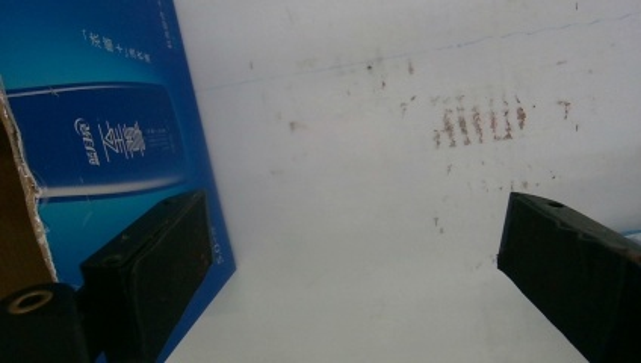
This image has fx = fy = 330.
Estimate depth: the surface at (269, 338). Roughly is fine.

31 centimeters or so.

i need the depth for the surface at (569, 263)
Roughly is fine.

It's roughly 7 centimeters from the lens.

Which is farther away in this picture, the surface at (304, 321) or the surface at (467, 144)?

The surface at (304, 321) is farther.

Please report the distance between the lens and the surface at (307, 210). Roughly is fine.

The surface at (307, 210) sits about 28 centimeters away.

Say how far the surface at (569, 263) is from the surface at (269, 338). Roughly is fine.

roughly 29 centimeters

